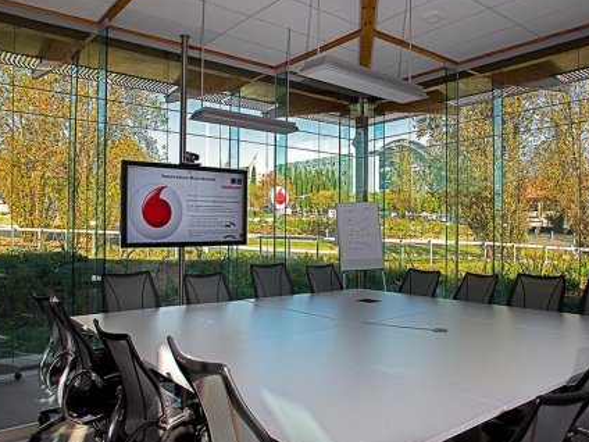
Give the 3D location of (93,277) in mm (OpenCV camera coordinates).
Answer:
(-2440, 685, 6304)

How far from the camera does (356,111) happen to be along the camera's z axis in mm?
8971

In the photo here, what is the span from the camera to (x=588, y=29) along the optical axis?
5804 mm

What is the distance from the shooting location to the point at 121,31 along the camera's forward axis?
6.14 meters

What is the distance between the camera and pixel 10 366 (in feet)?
17.4

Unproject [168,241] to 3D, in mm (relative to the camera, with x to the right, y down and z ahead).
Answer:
(-1443, 231, 5929)

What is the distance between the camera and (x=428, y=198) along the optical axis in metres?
8.10

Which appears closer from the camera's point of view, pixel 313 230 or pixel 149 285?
pixel 149 285

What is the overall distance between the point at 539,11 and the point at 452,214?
3.14 metres

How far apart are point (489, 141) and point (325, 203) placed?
9.37 ft

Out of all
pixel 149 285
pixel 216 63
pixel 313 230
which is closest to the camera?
pixel 149 285

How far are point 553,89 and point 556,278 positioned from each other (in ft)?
10.0

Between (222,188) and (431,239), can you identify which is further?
(431,239)

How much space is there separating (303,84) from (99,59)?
10.3 ft

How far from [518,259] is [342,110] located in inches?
152

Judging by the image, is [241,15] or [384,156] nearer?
[241,15]

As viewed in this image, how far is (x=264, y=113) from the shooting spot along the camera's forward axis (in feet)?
26.1

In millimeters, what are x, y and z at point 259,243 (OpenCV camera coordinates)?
(-537, 351, 7859)

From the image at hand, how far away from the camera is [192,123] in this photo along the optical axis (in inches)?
286

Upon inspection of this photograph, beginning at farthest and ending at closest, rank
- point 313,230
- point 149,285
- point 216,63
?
point 313,230 → point 216,63 → point 149,285

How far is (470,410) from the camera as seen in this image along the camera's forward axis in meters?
2.05

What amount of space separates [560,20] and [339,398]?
528cm

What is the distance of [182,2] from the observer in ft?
17.3
